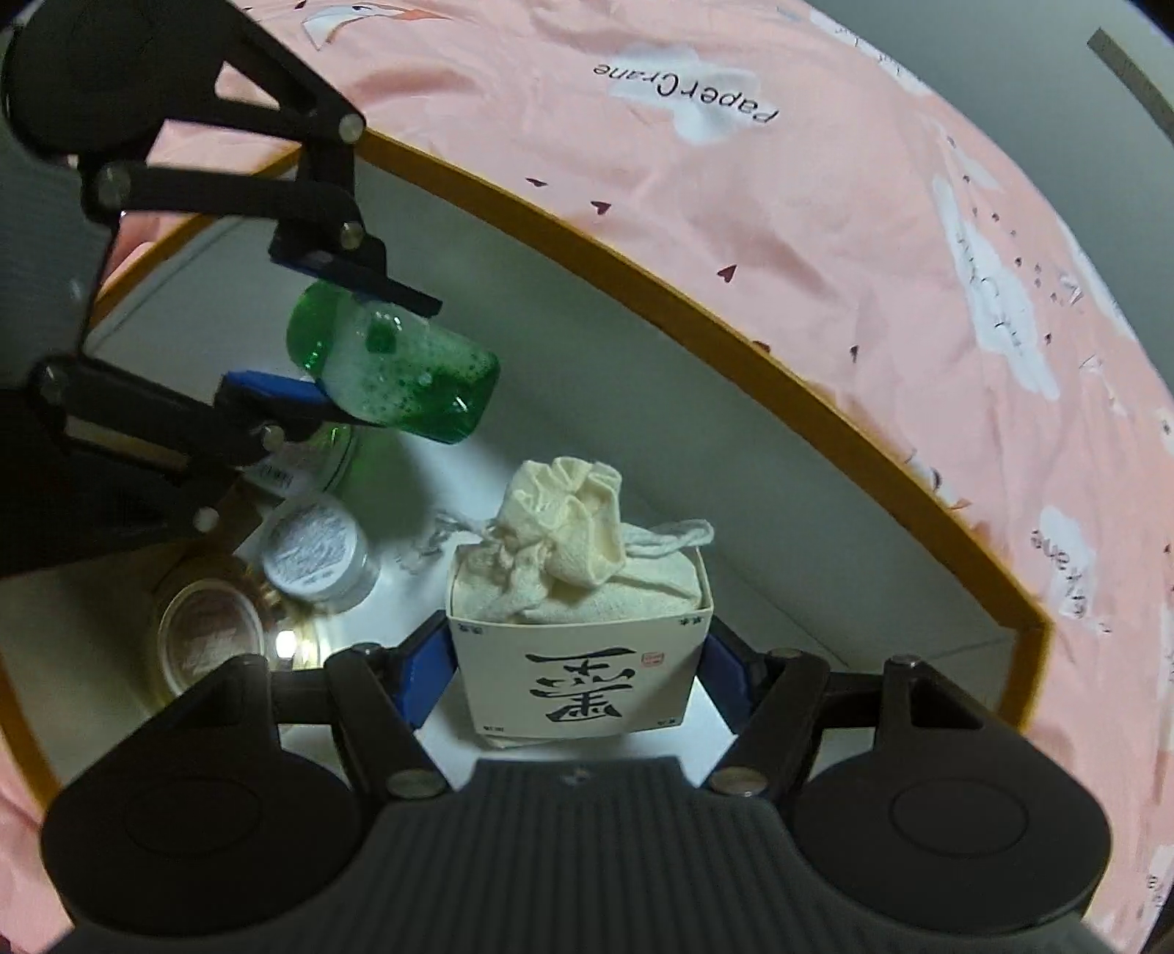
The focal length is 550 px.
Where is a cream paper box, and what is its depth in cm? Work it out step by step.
Position in the image: (572, 680)
Endpoints: (457, 653), (702, 642)
Size in the image = √((702 - 457)² + (653 - 642)²) = 245 px
Real size ≈ 5.6 cm
Distance = focal length · real size / size in the image = 550 · 5.6 / 245 = 12.6 cm
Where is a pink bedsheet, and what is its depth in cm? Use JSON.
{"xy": [743, 147], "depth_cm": 33.3}
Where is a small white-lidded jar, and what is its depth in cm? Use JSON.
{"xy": [315, 555], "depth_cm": 18.7}
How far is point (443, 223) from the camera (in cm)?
17.8
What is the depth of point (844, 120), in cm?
33.3
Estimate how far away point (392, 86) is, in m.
0.28
